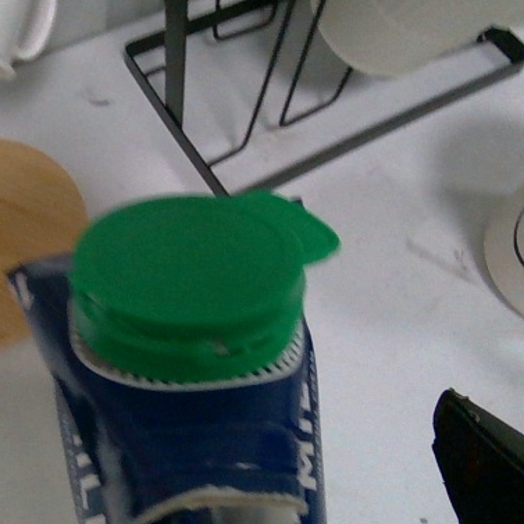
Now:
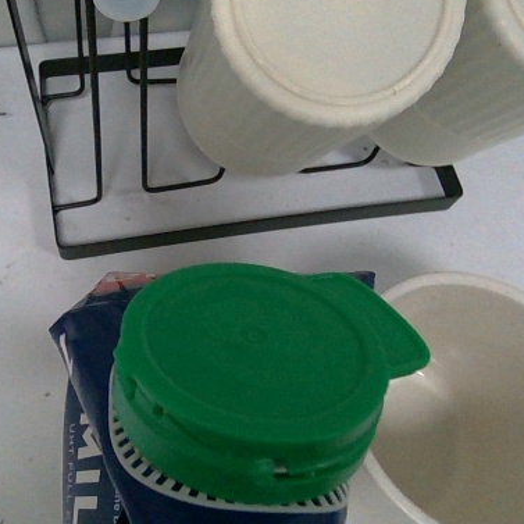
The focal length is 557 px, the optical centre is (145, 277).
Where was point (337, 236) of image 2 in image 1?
[443, 121]
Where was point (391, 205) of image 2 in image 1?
[476, 81]
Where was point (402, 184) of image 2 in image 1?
[473, 63]
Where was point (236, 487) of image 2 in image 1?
on the gripper
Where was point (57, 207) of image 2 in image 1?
[207, 164]
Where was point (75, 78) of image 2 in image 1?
[157, 52]
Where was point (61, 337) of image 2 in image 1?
on the gripper
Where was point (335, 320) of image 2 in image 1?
on the gripper
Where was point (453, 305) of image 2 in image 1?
out of view
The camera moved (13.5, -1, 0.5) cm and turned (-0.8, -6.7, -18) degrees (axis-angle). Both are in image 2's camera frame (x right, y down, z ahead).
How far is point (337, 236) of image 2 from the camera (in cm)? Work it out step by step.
Same point in image 1: (443, 121)
Lens distortion: small
With the camera's turn undone = (443, 121) rotated by (0.8, 6.7, 18) degrees = (572, 219)
Parallax in x = 572 - 337 = 235 px
Pixels from centre = 572 - 145 = 427 px
Depth = (focal length * move right - pixels from centre * move ahead) / parallax = (557 * 13.5 - 427 * 0.5) / 235 = (7519.5 - 213.5) / 235 = 7306 / 235 = 31.1 cm
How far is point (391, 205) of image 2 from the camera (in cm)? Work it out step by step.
Same point in image 1: (476, 81)
Lens distortion: small
With the camera's turn undone = (476, 81) rotated by (0.8, 6.7, 18) degrees = (624, 188)
Parallax in x = 624 - 391 = 233 px
Pixels from centre = 624 - 145 = 479 px
Depth = (focal length * move right - pixels from centre * move ahead) / parallax = (557 * 13.5 - 479 * 0.5) / 233 = (7519.5 - 239.5) / 233 = 7280 / 233 = 31.2 cm
